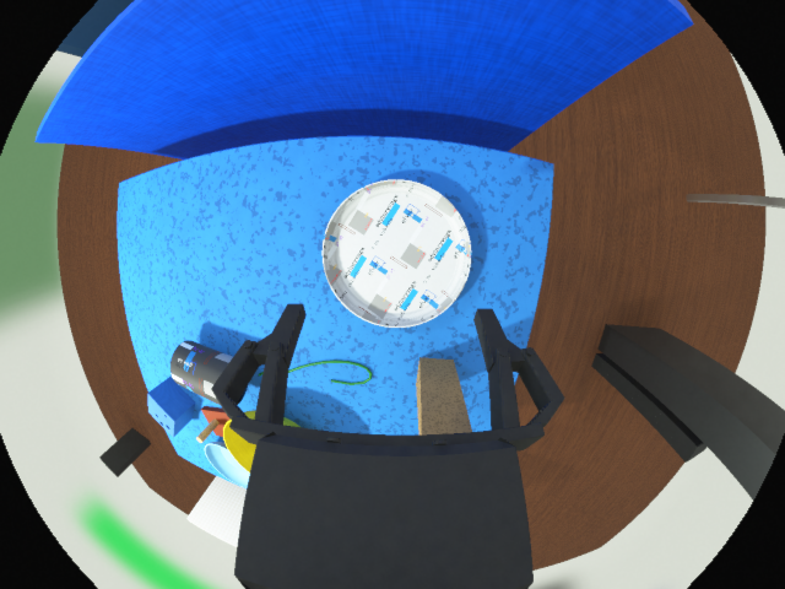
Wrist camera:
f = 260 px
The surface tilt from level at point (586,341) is 0 degrees.
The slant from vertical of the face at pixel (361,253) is 90 degrees.
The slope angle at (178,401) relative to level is 90 degrees.
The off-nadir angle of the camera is 15 degrees.
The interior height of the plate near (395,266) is 0.6 inches.
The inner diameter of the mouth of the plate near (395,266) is 6.0 inches.
